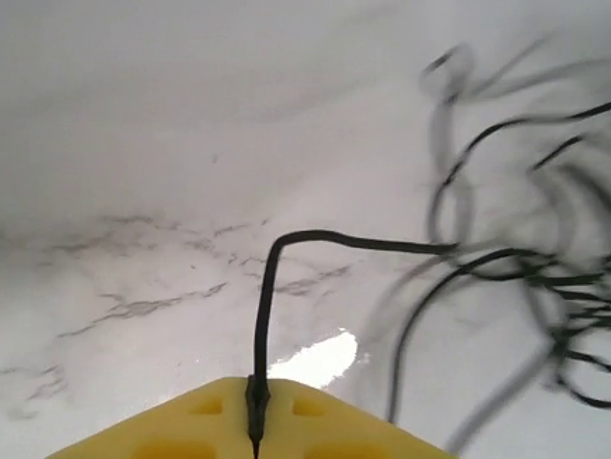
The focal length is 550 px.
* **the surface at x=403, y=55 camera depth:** 0.171 m
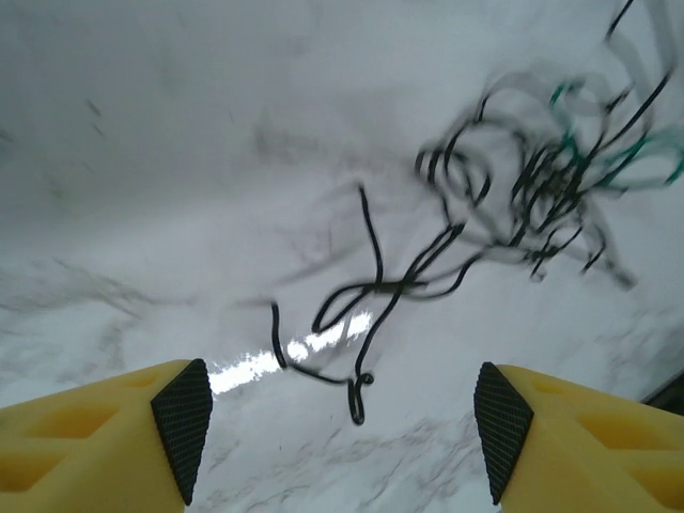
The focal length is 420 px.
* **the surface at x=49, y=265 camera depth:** 0.135 m
